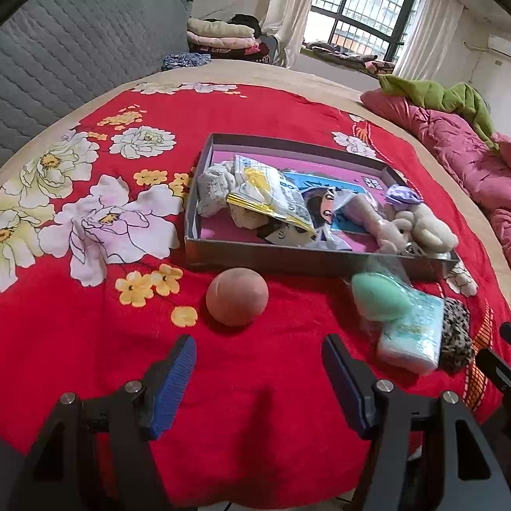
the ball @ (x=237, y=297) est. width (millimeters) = 43
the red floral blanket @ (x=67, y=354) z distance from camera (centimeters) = 12.5
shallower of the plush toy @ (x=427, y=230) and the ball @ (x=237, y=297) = ball
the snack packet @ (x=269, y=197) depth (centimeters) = 18.7
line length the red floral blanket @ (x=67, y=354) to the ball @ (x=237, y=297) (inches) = 5.3
